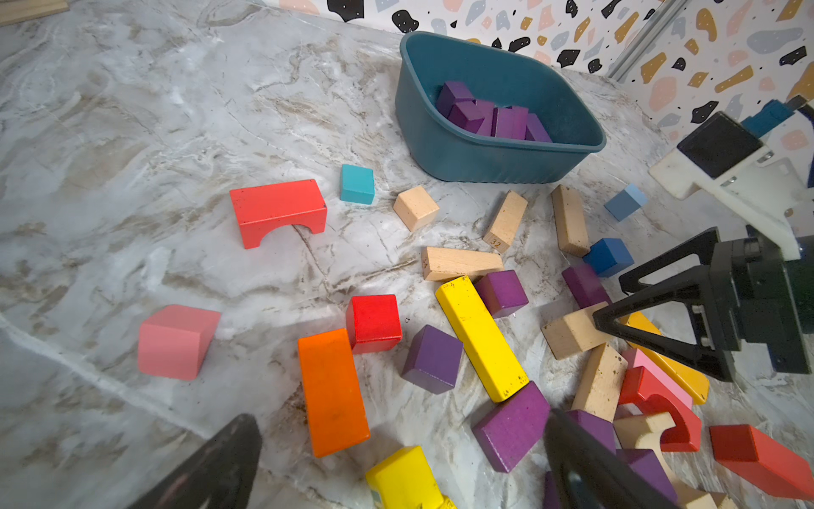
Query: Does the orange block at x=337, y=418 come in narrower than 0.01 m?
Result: No.
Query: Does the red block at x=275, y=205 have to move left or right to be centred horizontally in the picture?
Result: Right.
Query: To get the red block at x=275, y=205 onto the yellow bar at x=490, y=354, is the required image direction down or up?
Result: Down.
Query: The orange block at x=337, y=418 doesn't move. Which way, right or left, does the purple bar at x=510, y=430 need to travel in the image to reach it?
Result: Left.
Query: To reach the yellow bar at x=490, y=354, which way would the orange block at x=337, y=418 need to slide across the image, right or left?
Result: Right.
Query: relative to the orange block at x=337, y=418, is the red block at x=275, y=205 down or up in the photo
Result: Up.
